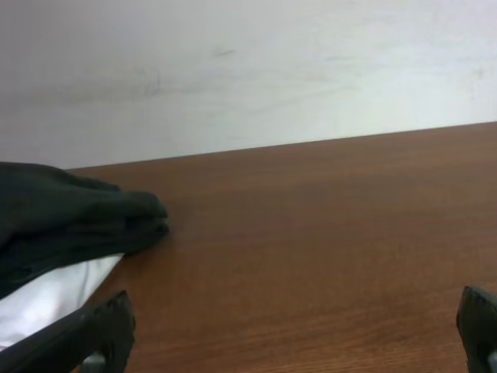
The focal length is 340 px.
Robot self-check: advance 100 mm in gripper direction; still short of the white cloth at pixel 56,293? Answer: yep
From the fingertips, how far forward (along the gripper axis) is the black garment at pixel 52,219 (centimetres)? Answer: 16.8
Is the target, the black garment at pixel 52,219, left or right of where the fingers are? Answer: left
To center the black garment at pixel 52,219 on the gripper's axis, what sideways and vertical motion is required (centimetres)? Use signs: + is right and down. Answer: (-20.6, 7.5)
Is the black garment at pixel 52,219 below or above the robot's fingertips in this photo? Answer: above
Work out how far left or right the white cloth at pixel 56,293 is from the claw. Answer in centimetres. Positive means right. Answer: -20.6
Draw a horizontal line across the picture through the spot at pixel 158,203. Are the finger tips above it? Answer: nope
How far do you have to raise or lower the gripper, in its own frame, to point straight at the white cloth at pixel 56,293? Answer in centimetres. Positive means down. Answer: 13.5
